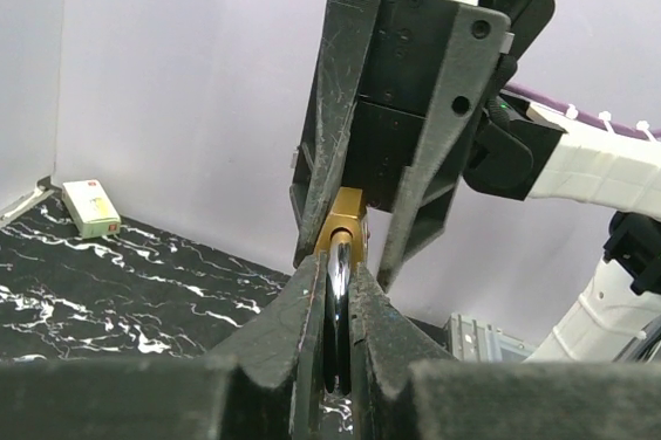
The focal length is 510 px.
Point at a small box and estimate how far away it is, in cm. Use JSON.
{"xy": [86, 200], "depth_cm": 80.3}
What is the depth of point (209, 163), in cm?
82.8
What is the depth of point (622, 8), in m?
0.647
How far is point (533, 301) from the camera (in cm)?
87.3
